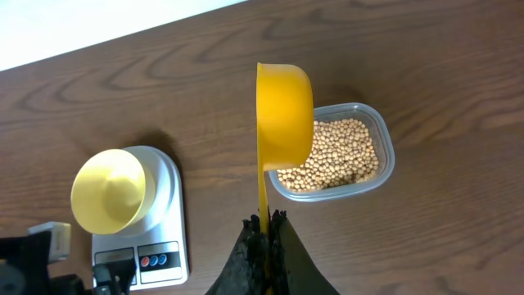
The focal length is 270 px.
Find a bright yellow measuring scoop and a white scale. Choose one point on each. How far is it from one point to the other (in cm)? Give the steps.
Bright yellow measuring scoop: pixel (284, 95), depth ~ 10.8 cm
White scale: pixel (150, 242), depth ~ 40.4 cm
Difference in the image plane ~ 24.3 cm
Depth difference = 40.4 - 10.8 = 29.6 cm
Distance = sqrt(difference in the image plane**2 + depth difference**2) = sqrt(24.3**2 + 29.6**2) = 38.3 cm
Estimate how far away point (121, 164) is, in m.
0.40
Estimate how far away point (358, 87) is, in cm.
43.9
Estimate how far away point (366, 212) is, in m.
0.38
